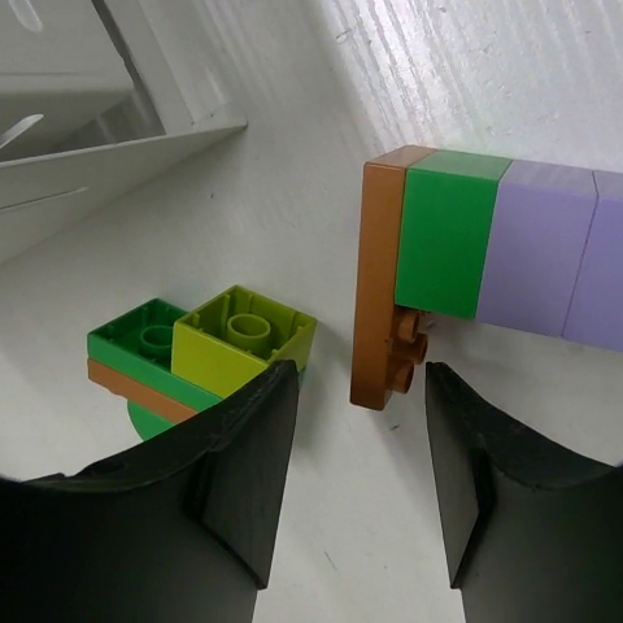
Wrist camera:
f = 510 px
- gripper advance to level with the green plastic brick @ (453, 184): 0.006 m
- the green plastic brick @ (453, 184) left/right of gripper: Right
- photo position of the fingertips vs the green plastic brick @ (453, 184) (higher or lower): Lower
